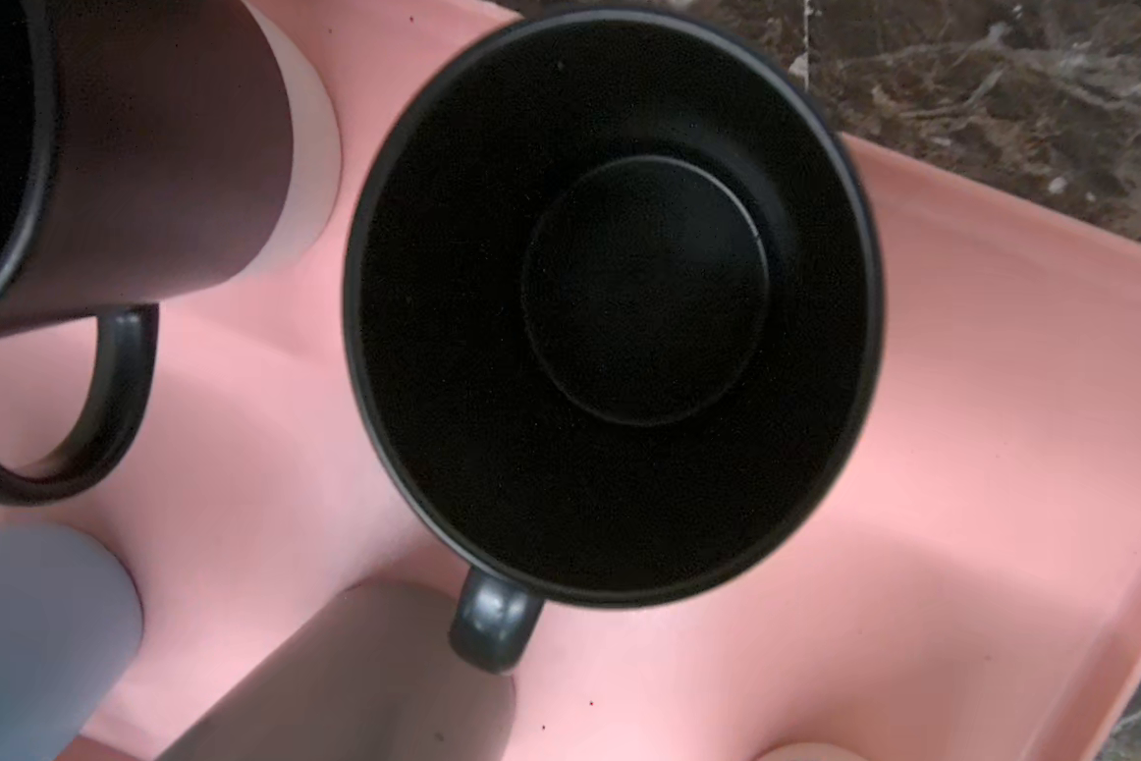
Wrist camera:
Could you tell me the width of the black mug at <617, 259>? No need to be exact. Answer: About 8 cm.
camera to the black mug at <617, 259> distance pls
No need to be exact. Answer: That's 18 cm.
